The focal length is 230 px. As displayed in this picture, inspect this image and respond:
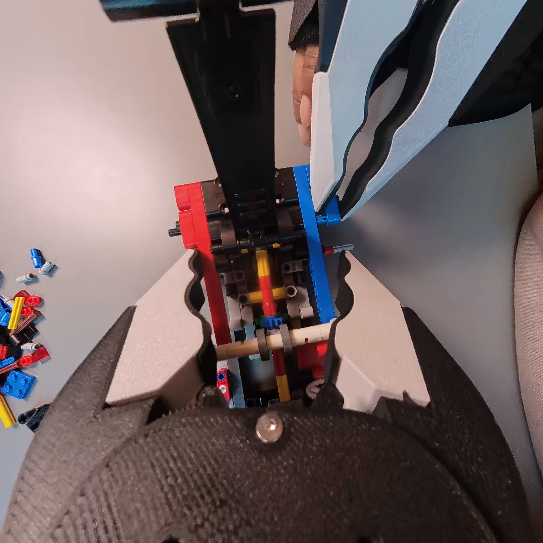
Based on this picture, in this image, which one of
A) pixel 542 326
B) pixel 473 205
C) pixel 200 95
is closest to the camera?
pixel 200 95

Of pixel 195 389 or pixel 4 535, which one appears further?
pixel 195 389

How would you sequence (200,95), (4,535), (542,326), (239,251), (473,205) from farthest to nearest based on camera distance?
(473,205) → (542,326) → (239,251) → (200,95) → (4,535)

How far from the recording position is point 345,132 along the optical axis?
0.340 feet

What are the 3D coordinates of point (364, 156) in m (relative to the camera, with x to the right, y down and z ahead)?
(0.077, -0.096, 0.190)

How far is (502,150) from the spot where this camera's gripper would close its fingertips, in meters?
0.217

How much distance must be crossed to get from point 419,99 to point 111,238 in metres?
0.214

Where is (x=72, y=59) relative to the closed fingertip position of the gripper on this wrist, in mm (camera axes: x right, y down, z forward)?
(-170, -167, 42)

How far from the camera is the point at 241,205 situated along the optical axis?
10.9 cm

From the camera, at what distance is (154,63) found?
196 millimetres

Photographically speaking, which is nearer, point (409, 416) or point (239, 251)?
point (409, 416)

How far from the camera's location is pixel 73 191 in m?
0.184

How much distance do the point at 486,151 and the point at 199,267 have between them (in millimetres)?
251

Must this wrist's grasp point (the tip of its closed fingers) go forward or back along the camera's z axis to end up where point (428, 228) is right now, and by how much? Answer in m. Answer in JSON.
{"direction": "forward", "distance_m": 0.033}

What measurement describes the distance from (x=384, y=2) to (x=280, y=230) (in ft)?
0.303

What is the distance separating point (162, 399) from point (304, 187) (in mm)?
124

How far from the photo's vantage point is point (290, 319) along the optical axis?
145 mm

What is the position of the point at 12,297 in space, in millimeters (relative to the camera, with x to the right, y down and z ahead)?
(-195, 20, 172)

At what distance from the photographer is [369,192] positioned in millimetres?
122

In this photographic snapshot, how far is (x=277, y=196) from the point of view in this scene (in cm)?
13.8

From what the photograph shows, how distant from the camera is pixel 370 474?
44 millimetres

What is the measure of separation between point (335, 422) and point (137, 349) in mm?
60

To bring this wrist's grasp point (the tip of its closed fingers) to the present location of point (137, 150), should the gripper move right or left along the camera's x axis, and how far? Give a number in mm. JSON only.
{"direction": "left", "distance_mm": 111}

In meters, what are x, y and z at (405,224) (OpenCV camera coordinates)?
(0.109, -0.039, 0.186)

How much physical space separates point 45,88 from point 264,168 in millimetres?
240

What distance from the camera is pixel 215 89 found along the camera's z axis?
0.062 meters

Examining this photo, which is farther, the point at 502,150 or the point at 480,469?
the point at 502,150
